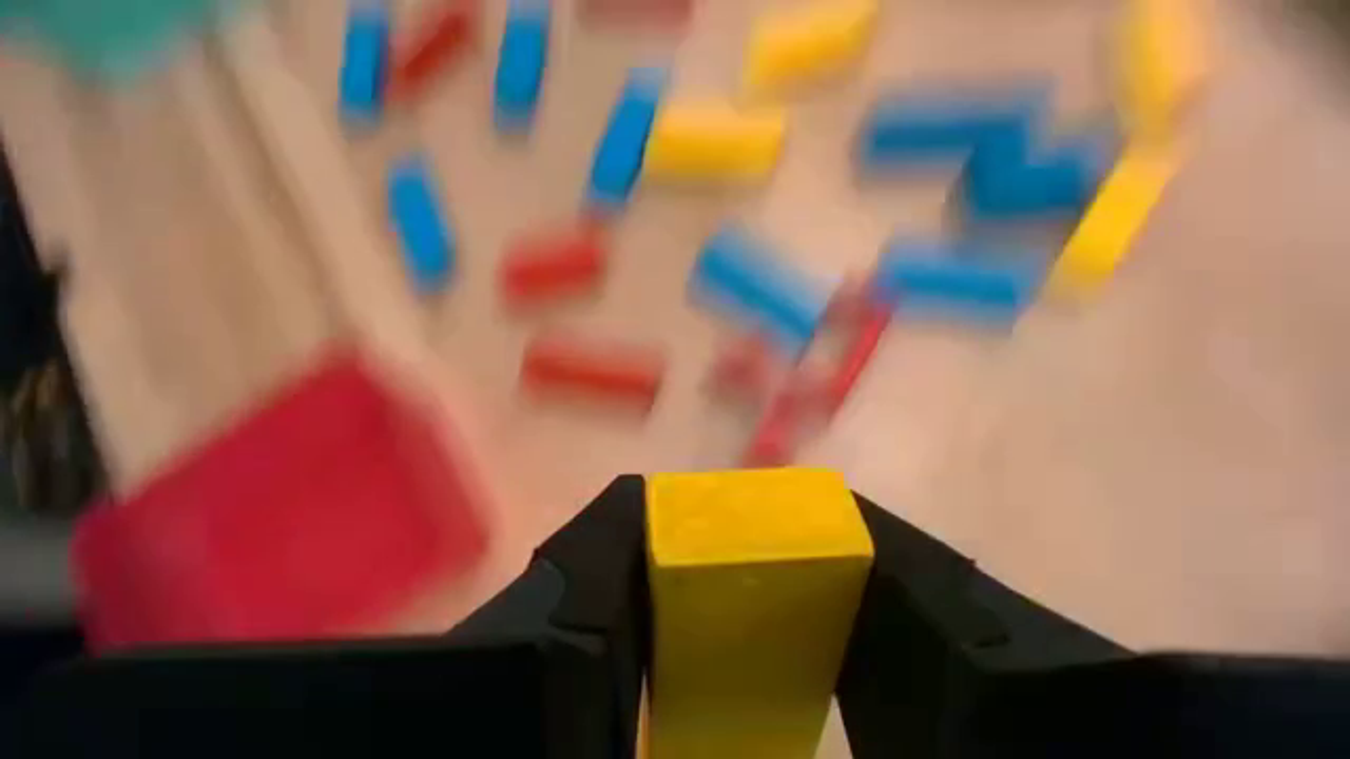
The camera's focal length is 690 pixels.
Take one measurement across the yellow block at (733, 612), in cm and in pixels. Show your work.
True size ≈ 2.4 cm
Edges: (653, 611), (856, 616)
Size in the image = √((856 − 653)² + (616 − 611)²) = 203 px
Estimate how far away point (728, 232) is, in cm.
39.1
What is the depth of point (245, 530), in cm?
40.6
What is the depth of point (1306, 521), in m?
0.310
